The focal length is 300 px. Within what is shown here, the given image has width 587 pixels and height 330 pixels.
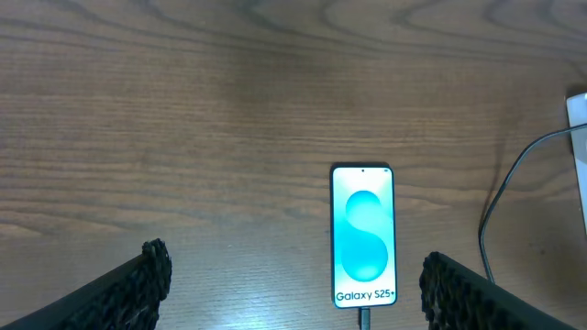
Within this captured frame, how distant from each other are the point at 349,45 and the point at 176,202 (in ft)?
0.895

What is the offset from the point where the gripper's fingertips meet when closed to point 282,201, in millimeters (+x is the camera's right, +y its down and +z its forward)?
(-14, 6, 237)

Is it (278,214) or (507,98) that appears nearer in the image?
(278,214)

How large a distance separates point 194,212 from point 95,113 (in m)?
0.145

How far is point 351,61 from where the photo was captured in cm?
36.4

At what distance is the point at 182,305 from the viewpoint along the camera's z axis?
0.305 metres

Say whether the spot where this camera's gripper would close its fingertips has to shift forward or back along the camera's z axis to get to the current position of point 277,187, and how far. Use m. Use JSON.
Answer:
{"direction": "forward", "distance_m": 0.238}

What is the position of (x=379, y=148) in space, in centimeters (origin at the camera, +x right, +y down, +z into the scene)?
(10.1, -2.0, 35.9)

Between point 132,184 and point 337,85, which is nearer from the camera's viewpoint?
point 132,184

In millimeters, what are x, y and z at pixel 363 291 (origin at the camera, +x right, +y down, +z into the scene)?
(76, 141, 332)

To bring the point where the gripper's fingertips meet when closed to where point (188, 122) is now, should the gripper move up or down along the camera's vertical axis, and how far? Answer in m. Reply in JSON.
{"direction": "up", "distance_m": 0.081}

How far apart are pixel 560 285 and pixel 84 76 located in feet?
2.047

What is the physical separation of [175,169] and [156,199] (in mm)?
37

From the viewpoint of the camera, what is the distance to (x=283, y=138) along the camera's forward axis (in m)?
0.340

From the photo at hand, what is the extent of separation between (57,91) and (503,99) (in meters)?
0.534

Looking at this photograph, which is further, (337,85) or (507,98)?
(507,98)

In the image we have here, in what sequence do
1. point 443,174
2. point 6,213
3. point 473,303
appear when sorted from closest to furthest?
point 473,303
point 6,213
point 443,174

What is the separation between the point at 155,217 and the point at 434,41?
0.400 m

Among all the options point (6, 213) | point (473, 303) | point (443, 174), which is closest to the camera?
point (473, 303)

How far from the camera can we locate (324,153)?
13.64 inches

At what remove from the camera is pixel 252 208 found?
32.6cm

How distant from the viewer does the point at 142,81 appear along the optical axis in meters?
0.319

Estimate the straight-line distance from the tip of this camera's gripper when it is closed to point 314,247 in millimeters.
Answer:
247

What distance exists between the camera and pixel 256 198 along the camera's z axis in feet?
1.076

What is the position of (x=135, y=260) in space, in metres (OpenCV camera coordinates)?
(-0.045, 0.027, 0.083)

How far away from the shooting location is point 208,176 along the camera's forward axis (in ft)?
1.055

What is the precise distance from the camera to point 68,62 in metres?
0.308
